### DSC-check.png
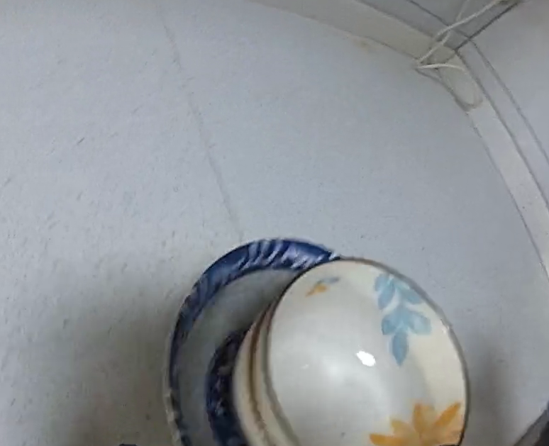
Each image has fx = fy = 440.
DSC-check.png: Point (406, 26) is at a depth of 61.3cm.
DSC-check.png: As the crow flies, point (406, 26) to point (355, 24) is 9.8cm.
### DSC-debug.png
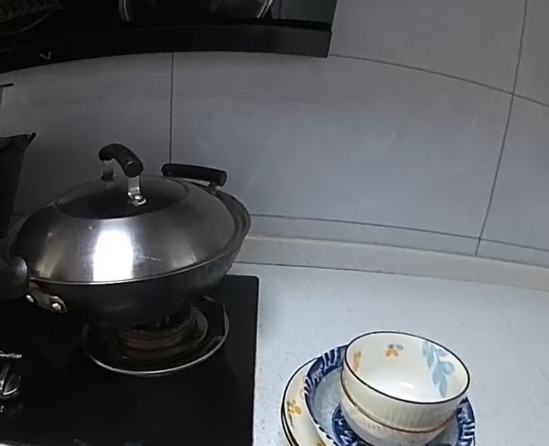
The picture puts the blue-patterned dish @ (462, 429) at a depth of 33.8cm.
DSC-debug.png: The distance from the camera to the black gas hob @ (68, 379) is 44.8cm.
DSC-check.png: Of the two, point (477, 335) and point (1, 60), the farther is point (477, 335).
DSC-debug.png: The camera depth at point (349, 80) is 67.0cm.
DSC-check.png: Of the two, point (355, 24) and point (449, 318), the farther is point (355, 24).
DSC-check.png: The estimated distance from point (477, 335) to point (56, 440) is 38.9cm.
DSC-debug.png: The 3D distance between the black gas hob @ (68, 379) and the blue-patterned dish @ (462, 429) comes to 43.3cm.
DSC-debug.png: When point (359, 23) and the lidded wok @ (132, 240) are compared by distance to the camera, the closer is the lidded wok @ (132, 240).
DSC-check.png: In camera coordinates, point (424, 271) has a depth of 39.3cm.
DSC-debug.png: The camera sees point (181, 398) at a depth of 43.8cm.
